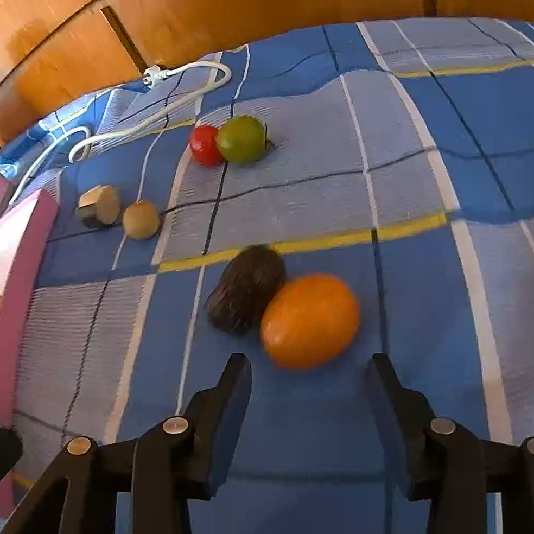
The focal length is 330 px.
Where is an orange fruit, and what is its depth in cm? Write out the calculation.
Location: (310, 320)
Edge pixels: (269, 353), (349, 289)
Apparent span = √((349 − 269)² + (353 − 289)²) = 102 px
Actual span ≈ 3.8 cm
Depth = focal length × actual span ÷ apparent span = 330 × 3.8 ÷ 102 = 12.3 cm
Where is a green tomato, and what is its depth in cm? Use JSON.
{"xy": [241, 139], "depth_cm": 19.9}
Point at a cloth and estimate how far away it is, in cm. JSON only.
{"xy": [533, 223], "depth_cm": 13.8}
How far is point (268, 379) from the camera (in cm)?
13.5
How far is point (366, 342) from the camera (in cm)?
13.3
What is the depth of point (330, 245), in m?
0.164
